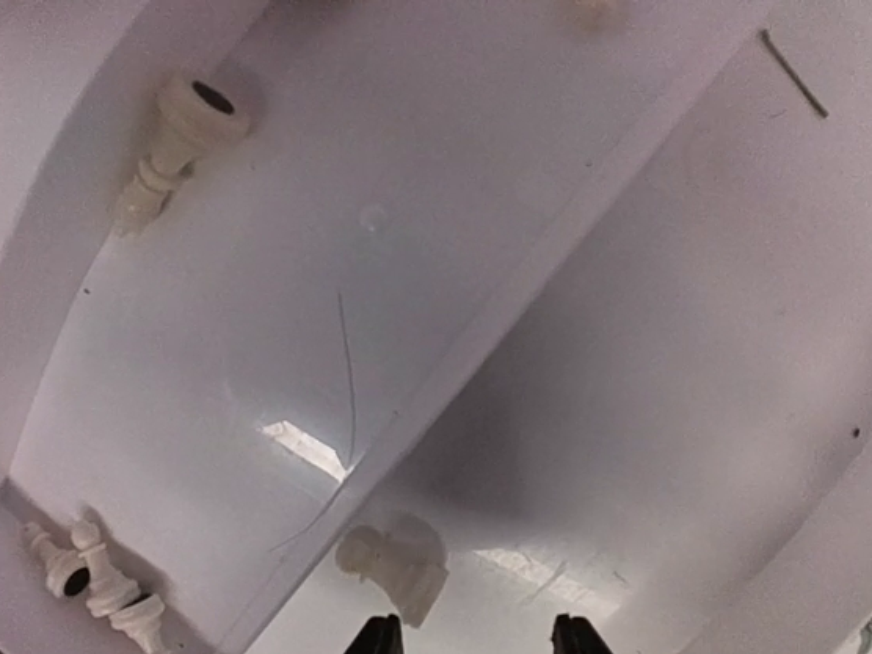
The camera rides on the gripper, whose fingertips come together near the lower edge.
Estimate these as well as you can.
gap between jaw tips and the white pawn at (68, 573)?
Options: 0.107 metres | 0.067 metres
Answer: 0.107 metres
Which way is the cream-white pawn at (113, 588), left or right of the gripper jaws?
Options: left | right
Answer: left
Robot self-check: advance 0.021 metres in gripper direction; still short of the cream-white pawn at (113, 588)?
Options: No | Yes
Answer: No
